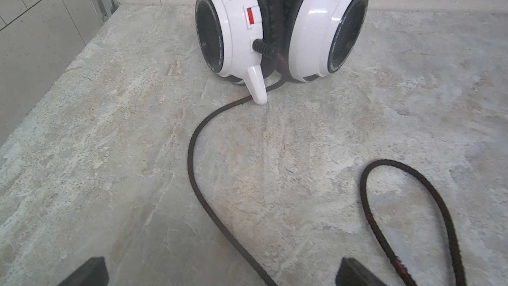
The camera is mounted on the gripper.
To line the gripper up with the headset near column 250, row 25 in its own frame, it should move 2.6 cm to the right and 7.0 cm up.
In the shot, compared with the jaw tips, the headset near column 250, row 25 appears higher.
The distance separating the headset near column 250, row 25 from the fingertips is 16.7 cm.
